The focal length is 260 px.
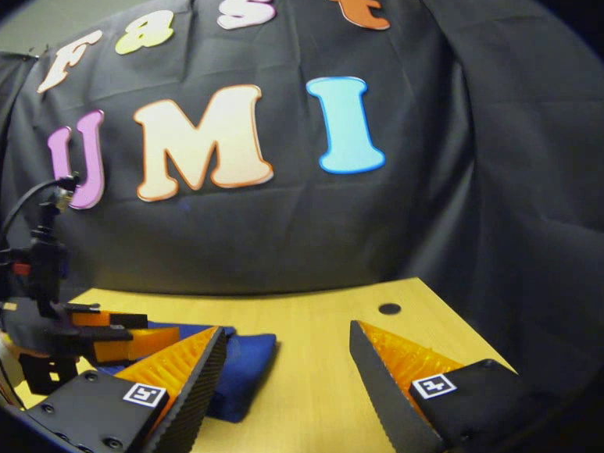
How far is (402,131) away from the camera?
1.939ft

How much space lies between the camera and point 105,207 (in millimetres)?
549

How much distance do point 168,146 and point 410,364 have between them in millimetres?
676

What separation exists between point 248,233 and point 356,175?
1.050 ft

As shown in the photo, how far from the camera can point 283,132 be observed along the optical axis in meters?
0.575

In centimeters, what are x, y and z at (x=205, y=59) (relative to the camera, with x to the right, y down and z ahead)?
(-26.6, -54.2, 51.4)

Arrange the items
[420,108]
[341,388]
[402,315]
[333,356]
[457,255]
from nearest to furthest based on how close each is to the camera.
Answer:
[341,388] → [333,356] → [402,315] → [420,108] → [457,255]

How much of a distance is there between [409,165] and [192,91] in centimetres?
62.9

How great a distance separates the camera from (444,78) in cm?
57.9

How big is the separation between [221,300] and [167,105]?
0.646m

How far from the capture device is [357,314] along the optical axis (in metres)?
0.545

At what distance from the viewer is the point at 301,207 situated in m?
0.610

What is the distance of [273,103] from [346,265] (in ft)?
1.725

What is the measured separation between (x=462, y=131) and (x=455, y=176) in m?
0.174

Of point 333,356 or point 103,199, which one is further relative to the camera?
point 103,199

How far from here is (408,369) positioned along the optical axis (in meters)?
0.086

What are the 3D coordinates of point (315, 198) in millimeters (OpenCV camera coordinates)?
(33, -77, 607)

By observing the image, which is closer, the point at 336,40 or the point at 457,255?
the point at 336,40

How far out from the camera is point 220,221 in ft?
1.974

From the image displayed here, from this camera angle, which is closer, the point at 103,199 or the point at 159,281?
the point at 103,199

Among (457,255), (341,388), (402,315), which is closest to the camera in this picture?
(341,388)

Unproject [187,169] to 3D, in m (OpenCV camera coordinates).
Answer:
(-0.288, -0.162, 0.562)

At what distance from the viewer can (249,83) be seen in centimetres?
54.5
